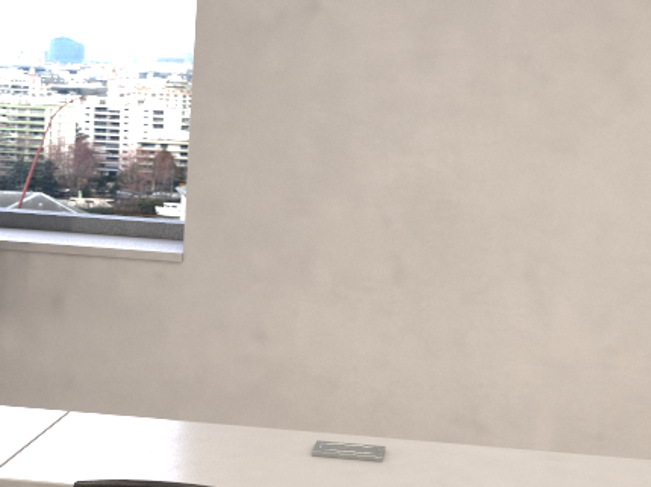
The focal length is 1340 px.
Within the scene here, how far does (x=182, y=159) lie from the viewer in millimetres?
5971

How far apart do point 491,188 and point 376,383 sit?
3.05 ft

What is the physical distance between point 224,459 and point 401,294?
2.33 meters

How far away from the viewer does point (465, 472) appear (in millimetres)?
3241

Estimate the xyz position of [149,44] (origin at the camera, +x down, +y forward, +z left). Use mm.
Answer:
(-882, 5927, 782)

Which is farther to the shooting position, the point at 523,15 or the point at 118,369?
the point at 118,369

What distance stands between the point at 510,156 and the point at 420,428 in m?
1.17

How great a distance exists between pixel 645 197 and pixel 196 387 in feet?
6.56

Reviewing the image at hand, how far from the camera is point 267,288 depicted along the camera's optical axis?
18.2ft

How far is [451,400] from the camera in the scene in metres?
5.53

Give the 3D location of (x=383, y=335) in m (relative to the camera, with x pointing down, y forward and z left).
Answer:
(0.37, 5.53, -0.24)

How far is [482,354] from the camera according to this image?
216 inches

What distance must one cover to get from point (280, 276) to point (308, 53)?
918 mm

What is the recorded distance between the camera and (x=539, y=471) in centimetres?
328

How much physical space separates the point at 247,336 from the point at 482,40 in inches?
61.0

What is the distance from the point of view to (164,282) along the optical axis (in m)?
5.61

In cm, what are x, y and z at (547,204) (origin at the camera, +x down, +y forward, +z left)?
(-16, 538, -89)

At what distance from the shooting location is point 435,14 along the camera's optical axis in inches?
210

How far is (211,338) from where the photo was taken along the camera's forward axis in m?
5.62
